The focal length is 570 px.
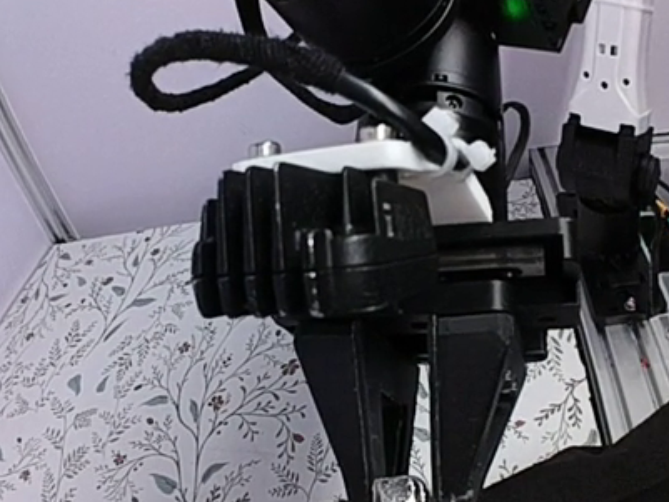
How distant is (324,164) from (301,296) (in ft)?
0.10

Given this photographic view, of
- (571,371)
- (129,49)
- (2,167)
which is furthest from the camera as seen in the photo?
(2,167)

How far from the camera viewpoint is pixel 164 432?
1.588ft

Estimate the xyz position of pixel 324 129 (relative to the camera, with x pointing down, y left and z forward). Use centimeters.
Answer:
(-15.4, 1.4, 70.9)

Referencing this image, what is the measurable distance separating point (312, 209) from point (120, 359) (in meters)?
0.55

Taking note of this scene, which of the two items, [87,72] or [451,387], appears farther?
[87,72]

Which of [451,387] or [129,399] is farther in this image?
[129,399]

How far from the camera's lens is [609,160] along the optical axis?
0.42 meters

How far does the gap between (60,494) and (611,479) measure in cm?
45.3

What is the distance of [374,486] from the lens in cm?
15.1

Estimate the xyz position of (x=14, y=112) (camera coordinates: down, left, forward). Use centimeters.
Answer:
(-20.2, 48.3, 74.5)

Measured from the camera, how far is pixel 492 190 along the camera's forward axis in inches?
7.27

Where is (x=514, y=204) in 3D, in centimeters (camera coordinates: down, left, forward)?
(-5.3, -20.5, 62.3)

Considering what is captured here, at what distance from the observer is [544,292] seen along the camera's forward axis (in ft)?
0.52

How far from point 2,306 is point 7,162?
217 millimetres

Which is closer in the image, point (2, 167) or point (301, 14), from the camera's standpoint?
point (301, 14)

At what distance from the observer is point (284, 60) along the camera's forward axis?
0.11 meters

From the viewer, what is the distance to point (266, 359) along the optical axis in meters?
0.53

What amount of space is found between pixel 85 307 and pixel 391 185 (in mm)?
653

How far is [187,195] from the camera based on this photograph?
80.4 cm

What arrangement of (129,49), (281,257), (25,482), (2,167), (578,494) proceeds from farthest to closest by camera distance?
(2,167) → (129,49) → (25,482) → (578,494) → (281,257)

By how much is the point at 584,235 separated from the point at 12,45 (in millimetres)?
764

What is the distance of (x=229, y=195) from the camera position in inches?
3.60
